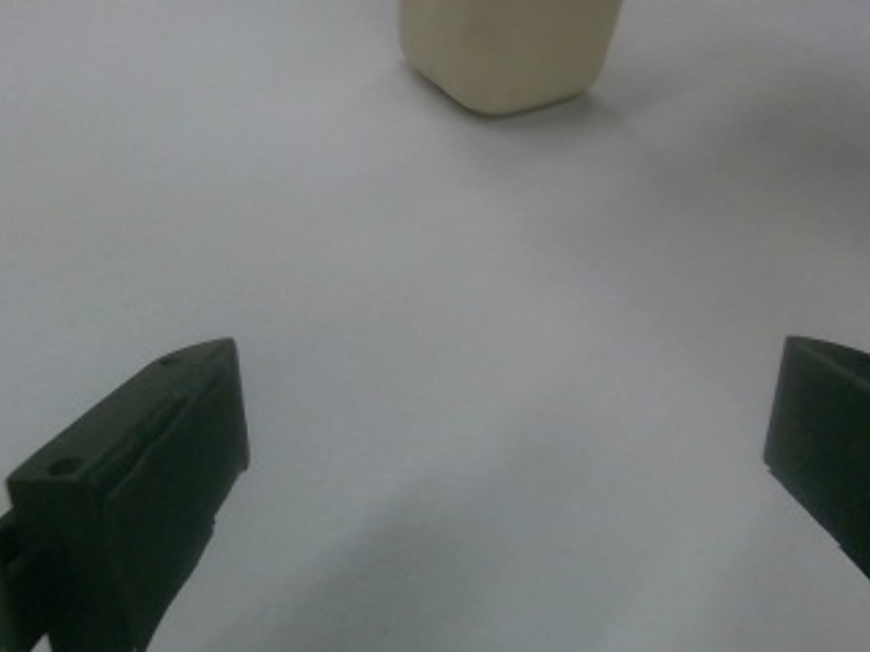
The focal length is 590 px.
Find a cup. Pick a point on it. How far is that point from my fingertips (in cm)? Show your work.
Where the fingertips would meet: pixel (499, 365), depth ~ 11.4 cm
Cup: pixel (507, 50), depth ~ 23.6 cm
Ahead = object depth - fingertip depth = 23.6 - 11.4 = 12.2 cm
Right of the fingertips ~ 1.4 cm
Down from the fingertips ~ -11.8 cm
Total distance = sqrt(ahead**2 + right**2 + down**2) = sqrt(12.2**2 + 1.4**2 + (-11.8)**2) = 17.0 cm
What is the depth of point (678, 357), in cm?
18.6
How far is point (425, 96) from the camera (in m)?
0.28
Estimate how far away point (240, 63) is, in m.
0.28
